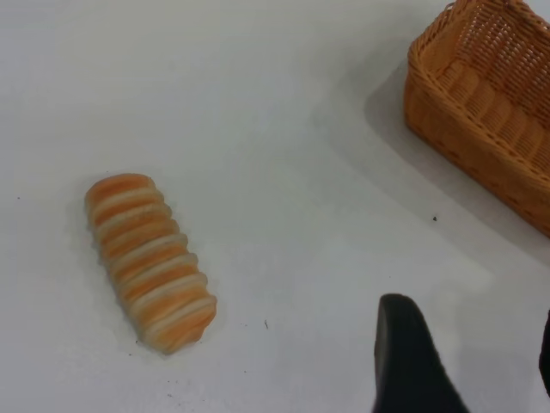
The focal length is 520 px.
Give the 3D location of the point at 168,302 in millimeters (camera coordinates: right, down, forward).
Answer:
(-81, 64, 378)

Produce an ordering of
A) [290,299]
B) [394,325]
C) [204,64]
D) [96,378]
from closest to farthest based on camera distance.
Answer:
[394,325] < [96,378] < [290,299] < [204,64]

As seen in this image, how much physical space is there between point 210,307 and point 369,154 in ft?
0.812

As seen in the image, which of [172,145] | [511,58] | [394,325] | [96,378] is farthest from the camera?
[511,58]

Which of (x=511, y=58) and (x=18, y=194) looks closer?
(x=18, y=194)

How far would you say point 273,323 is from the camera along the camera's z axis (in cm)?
43.5

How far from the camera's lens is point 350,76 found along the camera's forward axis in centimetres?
58.7

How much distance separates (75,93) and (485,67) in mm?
452

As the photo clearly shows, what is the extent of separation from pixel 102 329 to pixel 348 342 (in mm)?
198

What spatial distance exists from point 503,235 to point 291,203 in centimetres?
22.6

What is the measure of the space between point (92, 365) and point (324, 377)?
0.178m

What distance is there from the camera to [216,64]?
0.542m

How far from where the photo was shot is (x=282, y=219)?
0.481 m

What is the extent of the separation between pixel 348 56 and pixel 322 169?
0.160m

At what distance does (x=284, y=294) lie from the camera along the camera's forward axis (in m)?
0.449

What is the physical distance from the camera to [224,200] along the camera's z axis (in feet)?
1.556

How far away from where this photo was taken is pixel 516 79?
606mm

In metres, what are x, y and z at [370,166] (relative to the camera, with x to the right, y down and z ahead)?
(0.092, -0.047, 0.537)

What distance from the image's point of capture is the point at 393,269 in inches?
19.28

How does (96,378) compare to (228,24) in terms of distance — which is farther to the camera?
(228,24)

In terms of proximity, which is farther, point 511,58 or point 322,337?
point 511,58

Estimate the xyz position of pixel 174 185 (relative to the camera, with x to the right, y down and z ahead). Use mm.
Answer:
(-95, -24, 467)

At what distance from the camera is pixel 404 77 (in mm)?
609
